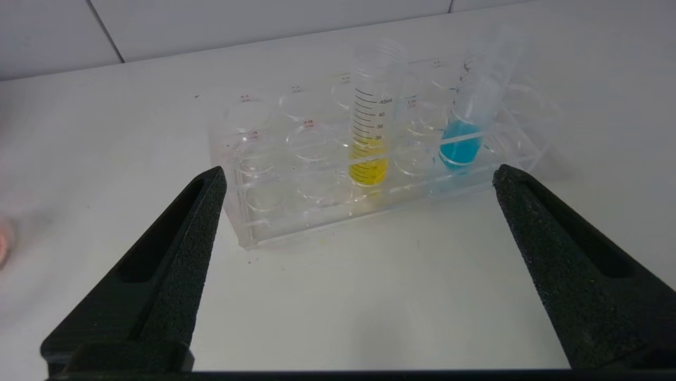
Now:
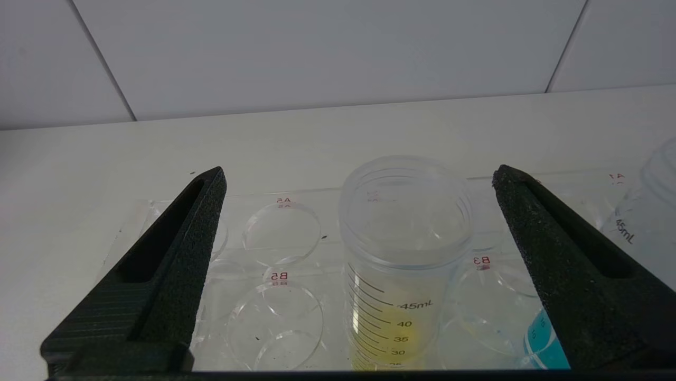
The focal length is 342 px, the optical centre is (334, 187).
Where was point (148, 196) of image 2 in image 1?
[167, 118]
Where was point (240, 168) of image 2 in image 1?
[233, 90]
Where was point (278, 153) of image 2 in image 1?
[259, 76]
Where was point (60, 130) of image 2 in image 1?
[58, 77]
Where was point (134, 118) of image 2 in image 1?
[122, 60]
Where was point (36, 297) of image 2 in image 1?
[115, 192]
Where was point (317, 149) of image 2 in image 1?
[288, 70]
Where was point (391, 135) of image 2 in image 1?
[341, 54]
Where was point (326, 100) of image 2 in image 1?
[286, 31]
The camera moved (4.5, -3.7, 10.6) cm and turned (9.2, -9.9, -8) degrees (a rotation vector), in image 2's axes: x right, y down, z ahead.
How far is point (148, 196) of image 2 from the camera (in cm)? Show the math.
Match in image 1: (167, 118)
Lens distortion: small
Corrected for the turn = (167, 118) rotated by (-9.2, 9.9, 8) degrees = (244, 160)
Disparity in x = 244 − 148 = 96 px
Pixels from centre = 244 − 334 = -90 px
Depth = (focal length × move right − pixels from centre × move ahead) / disparity = (342 × 4.5 − (-90) × 10.6) / 96 = (1539 − (-954)) / 96 = 2493 / 96 = 26.0 cm
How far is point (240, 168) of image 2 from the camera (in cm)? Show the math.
Match in image 1: (233, 90)
Lens distortion: small
Corrected for the turn = (233, 90) rotated by (-9.2, 9.9, 8) degrees = (307, 141)
Disparity in x = 307 − 240 = 67 px
Pixels from centre = 307 − 334 = -27 px
Depth = (focal length × move right − pixels from centre × move ahead) / disparity = (342 × 4.5 − (-27) × 10.6) / 67 = (1539 − (-286.2)) / 67 = 1825.2 / 67 = 27.2 cm
